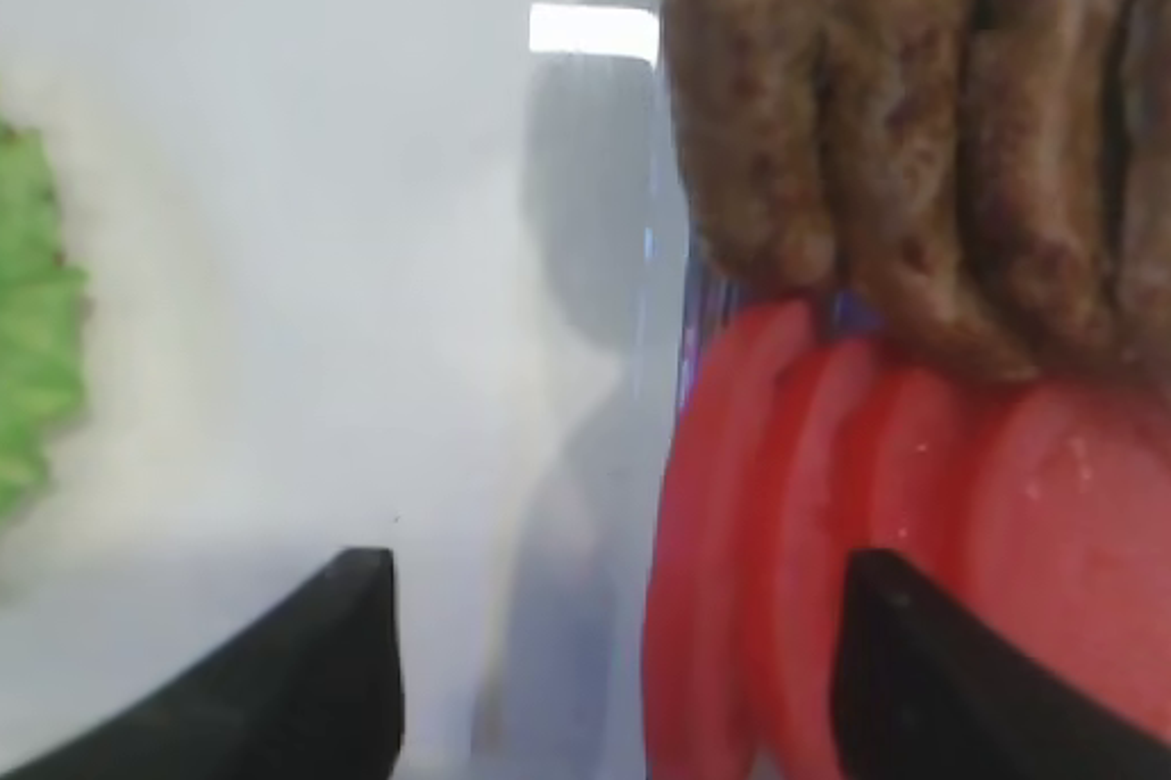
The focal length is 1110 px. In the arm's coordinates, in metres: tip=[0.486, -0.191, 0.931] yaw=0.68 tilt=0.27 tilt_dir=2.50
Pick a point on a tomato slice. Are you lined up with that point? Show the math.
Tomato slice: pixel (699, 728)
Going straight down, the gripper lands at: (632, 566)
Error right in the picture ~ 0.009 m
Error up in the picture ~ -0.025 m
Picture right, in the arm's axes = (cos(yaw), sin(yaw)) = (cos(0.68), sin(0.68)) = (0.778, 0.629)
Picture up, in the arm's axes = (-sin(yaw), cos(yaw)) = (-0.629, 0.778)
Move = error right * picture right + error up * picture up = 0.009 * (0.778, 0.629) + (-0.025) * (-0.629, 0.778) = (0.023, -0.014) m
New position = tip + move = (0.486, -0.191) + (0.023, -0.014) = (0.509, -0.205) m
Distance to move = sqrt(0.023**2 + (-0.014)**2) = 0.027 m
Lined up (within 0.02 m)? 0.027 >= 0.02, so no
